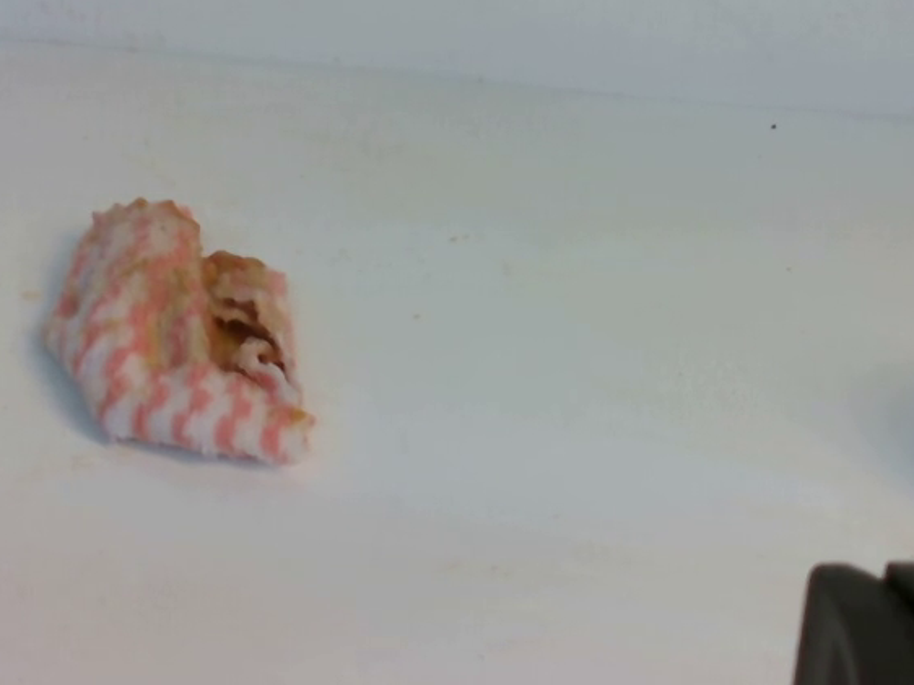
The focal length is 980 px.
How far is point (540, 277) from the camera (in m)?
0.434
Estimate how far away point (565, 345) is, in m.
0.400
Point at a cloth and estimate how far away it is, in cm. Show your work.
Location: (176, 357)
Endpoints: (56, 304), (295, 347)
Size in pixels = √((295 − 56)² + (347 − 304)²) = 243 px
Real size ≈ 9.0 cm
Depth = focal length × real size ÷ size in pixels = 980 × 9.0 ÷ 243 = 36.3 cm
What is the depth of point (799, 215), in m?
0.503
